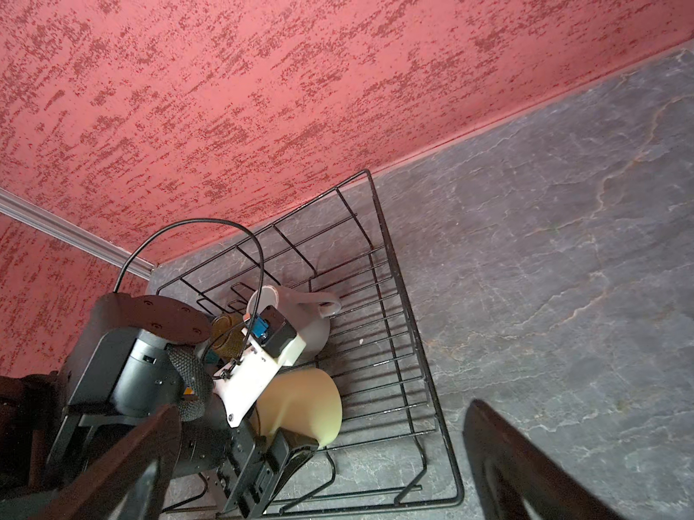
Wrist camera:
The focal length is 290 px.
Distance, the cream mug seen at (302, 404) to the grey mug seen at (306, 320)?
11.0 cm
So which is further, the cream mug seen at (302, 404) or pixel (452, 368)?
pixel (452, 368)
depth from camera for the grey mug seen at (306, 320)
37.8 cm
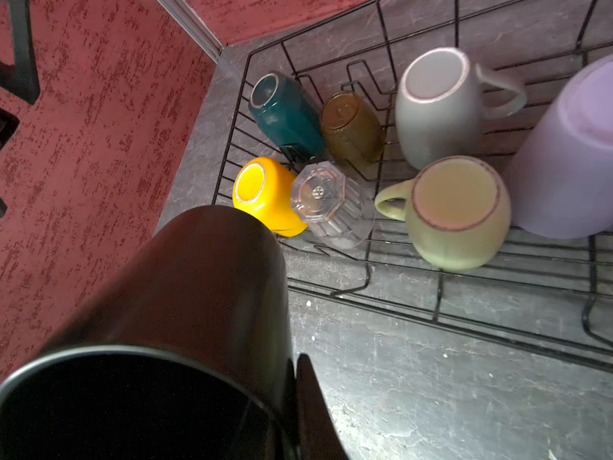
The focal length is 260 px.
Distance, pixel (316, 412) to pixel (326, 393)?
30.9 cm
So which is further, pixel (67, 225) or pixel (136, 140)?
pixel (136, 140)
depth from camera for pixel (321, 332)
36.0 cm
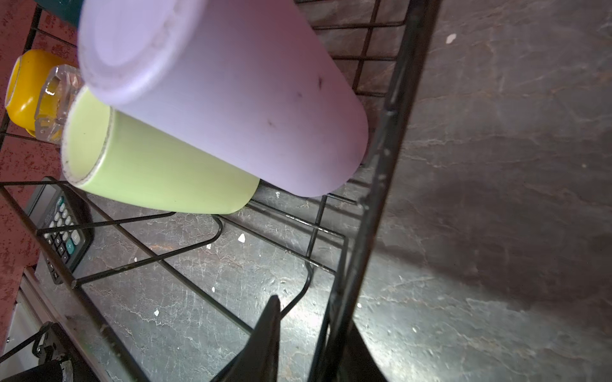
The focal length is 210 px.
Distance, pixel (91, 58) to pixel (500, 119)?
21.0 cm
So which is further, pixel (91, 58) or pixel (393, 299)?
pixel (393, 299)
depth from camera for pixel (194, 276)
24.7 cm
